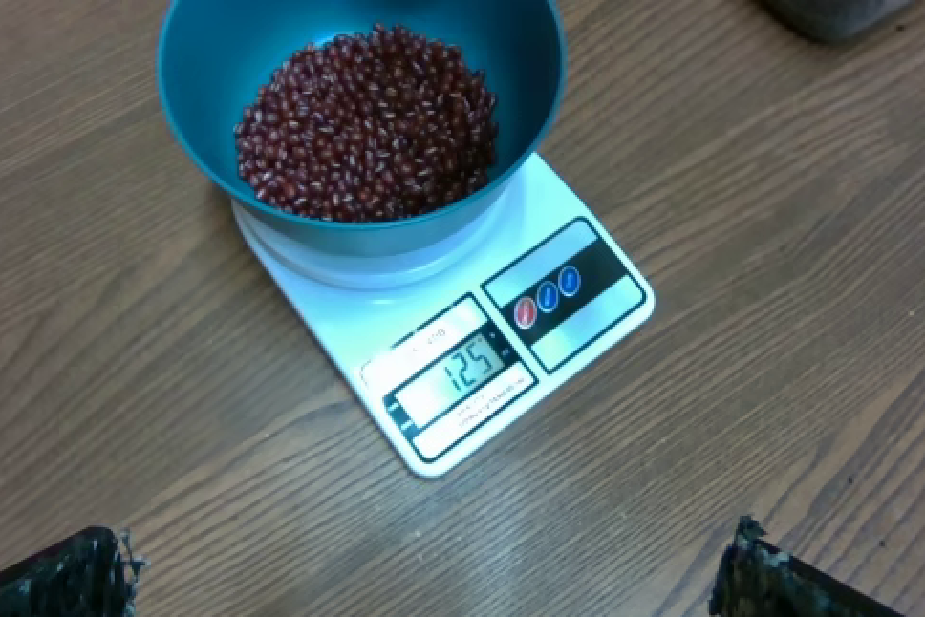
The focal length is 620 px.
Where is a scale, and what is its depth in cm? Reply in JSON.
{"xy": [457, 325], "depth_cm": 30.3}
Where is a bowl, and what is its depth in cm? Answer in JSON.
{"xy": [228, 41], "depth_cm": 28.7}
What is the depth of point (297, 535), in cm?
29.0
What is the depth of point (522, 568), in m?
0.288
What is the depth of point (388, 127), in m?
0.297
